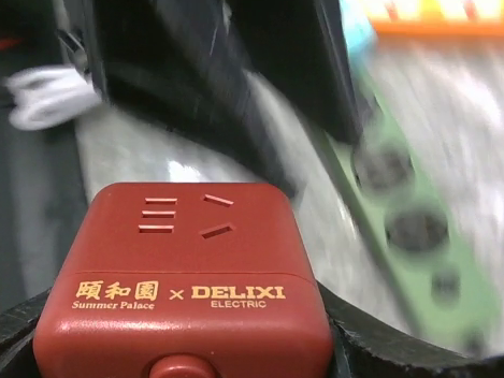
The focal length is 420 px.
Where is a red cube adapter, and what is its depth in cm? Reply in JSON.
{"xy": [184, 347], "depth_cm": 7.4}
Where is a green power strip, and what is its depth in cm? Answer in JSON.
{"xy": [447, 293], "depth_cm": 25.4}
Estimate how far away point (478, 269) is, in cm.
25.3
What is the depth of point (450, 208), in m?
0.29
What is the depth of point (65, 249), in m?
0.35
